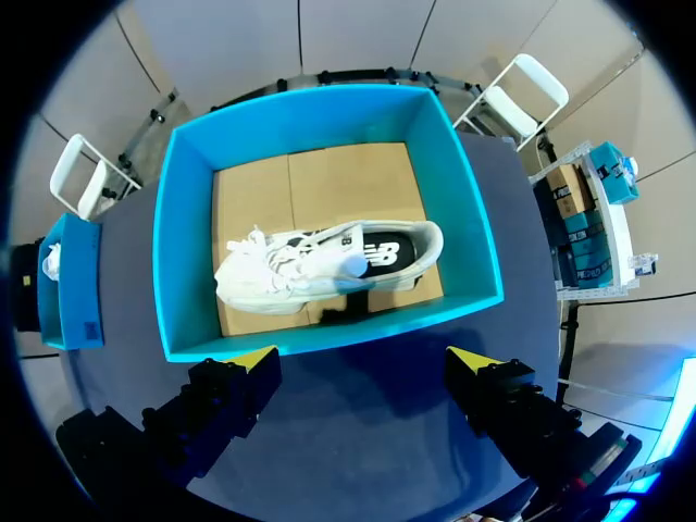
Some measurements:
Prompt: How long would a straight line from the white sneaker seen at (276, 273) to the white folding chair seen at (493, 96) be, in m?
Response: 1.551

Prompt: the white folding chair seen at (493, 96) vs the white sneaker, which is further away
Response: white folding chair

